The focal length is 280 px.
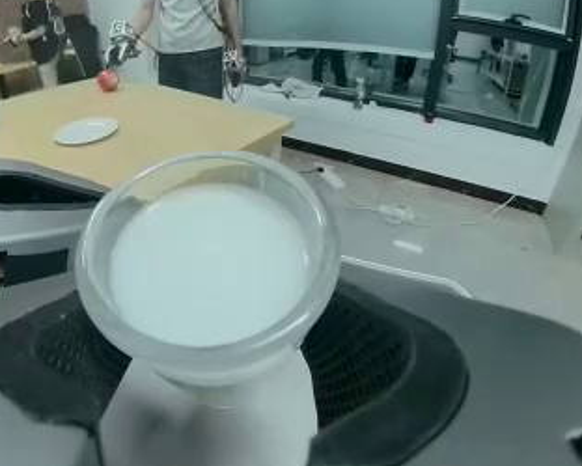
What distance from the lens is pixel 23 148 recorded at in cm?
41.9

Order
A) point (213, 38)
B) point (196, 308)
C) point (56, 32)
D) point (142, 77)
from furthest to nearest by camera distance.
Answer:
point (142, 77), point (56, 32), point (213, 38), point (196, 308)

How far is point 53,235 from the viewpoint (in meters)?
0.096

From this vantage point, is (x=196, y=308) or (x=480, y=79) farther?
(x=480, y=79)

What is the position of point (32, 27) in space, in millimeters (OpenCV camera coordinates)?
(-2048, -1497, 1221)

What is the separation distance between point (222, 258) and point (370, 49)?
218.1 cm

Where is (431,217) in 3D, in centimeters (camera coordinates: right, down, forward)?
(79.1, -5.4, 161.5)

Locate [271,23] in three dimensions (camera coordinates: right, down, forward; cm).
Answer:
(-8.9, -165.9, 185.7)

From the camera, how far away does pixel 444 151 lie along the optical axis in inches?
66.79

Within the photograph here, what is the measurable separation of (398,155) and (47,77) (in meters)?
2.846

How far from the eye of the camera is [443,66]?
1.626 m

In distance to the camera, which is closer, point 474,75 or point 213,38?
point 213,38

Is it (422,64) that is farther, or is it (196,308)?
(422,64)

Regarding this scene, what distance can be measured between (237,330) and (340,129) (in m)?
1.944

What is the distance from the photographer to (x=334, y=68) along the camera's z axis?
1964mm

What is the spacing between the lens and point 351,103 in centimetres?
192.7

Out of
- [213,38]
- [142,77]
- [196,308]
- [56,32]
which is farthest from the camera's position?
[142,77]

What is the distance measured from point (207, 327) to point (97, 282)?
3.6cm

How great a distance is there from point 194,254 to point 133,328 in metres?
0.032

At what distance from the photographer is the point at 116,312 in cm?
8.2

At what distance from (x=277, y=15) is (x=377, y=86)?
0.990m

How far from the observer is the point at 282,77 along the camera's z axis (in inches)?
85.25

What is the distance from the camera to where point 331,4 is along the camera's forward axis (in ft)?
5.338
